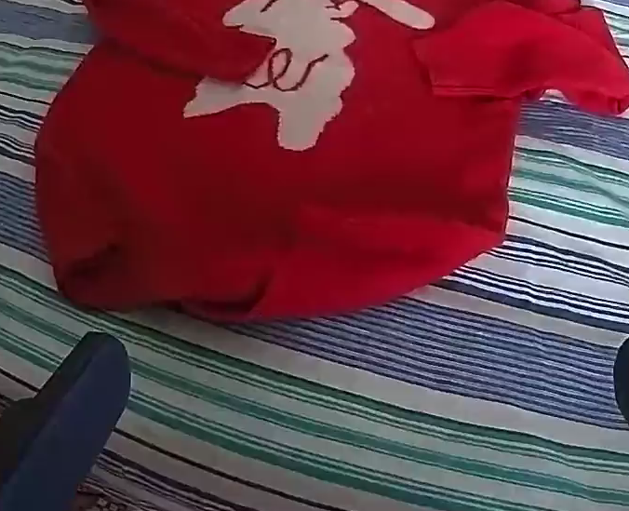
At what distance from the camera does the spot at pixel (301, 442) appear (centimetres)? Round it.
27 centimetres.
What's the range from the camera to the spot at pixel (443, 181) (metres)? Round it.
0.36 metres.
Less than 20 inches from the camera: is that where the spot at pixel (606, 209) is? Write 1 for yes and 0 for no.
1
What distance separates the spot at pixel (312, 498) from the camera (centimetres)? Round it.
26 centimetres.
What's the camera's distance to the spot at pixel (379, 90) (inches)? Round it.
16 inches.
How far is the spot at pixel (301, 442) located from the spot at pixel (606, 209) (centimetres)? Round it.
24 centimetres.
